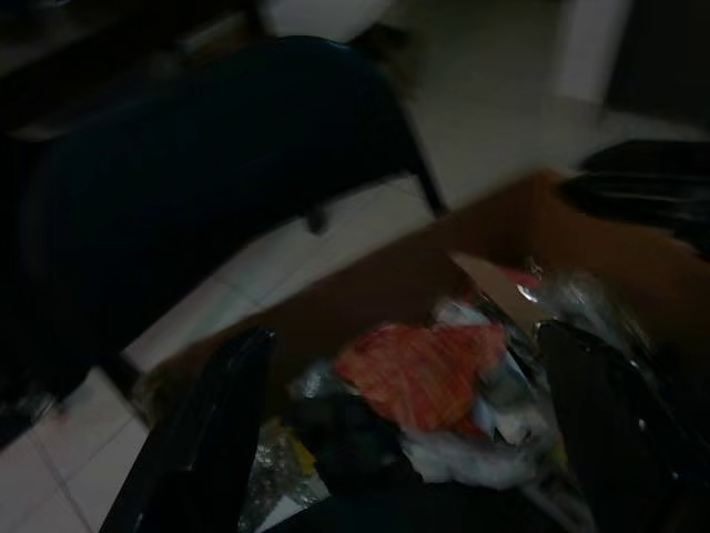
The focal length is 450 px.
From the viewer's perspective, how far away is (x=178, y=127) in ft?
1.41

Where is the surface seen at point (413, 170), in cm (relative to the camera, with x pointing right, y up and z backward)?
(5.9, 11.4, -54.9)

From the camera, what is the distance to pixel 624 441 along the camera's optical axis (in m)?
0.08

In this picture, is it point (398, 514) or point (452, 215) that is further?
point (452, 215)

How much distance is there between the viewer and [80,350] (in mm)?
433

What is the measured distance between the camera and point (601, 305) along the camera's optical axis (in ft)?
1.53

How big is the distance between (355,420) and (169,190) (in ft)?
0.90

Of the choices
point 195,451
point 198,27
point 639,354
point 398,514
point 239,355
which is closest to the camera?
point 195,451

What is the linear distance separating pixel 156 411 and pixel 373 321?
227mm

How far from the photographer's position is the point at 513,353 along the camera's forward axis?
0.48 meters

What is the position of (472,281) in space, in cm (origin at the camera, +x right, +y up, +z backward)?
(11.8, -1.7, -50.1)

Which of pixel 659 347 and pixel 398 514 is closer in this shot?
pixel 398 514

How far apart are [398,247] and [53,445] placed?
0.97 meters

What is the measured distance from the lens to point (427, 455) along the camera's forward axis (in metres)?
0.40

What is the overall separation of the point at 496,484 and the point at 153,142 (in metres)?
0.44

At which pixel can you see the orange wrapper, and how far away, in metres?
(416, 372), 0.398 metres

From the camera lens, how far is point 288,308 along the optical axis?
0.44m

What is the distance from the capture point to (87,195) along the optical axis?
405mm
